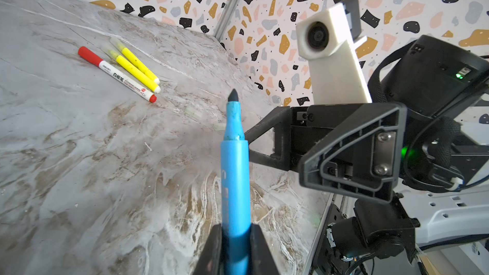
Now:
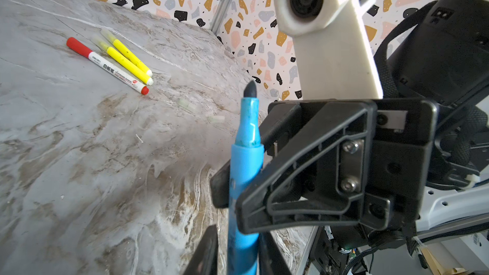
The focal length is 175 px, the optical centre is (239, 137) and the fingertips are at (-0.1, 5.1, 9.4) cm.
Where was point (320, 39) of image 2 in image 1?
[327, 63]
